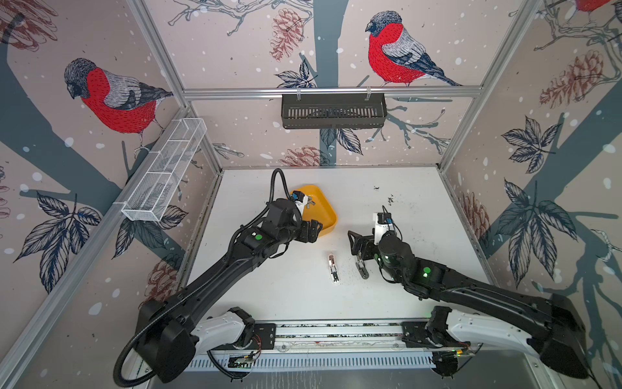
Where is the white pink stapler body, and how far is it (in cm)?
(334, 271), 86.9 cm
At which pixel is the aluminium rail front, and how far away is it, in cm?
(372, 337), 75.9 cm
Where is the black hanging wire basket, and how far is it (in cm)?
(369, 110), 95.2 cm
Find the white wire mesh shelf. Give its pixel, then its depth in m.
(148, 201), 0.711 m
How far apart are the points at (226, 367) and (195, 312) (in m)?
0.43
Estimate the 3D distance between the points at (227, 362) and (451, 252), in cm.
87.5
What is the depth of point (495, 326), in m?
0.54
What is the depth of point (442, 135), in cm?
113.0
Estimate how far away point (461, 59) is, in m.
0.87
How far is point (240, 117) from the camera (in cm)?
106.2
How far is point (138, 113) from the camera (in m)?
0.76
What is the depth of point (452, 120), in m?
1.07
